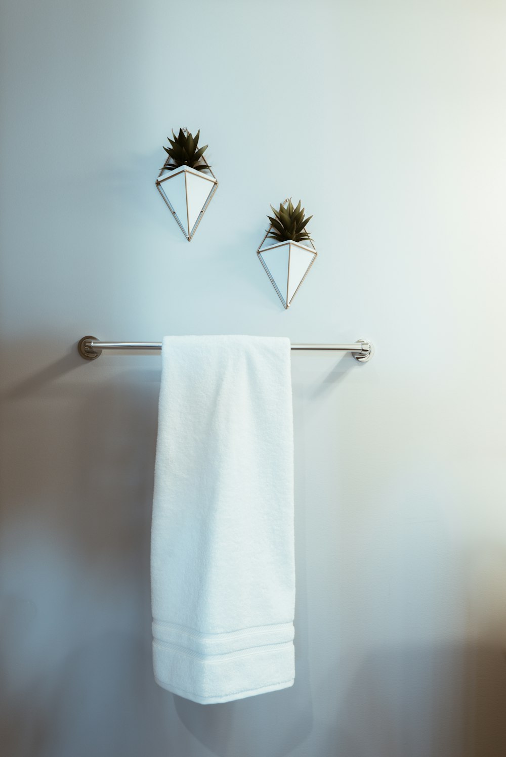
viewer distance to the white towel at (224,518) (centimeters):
89.4
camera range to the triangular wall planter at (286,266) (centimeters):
104.0
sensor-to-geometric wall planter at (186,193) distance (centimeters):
101.1
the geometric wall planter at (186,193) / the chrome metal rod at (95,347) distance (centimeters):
30.0
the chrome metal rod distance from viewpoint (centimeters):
97.9
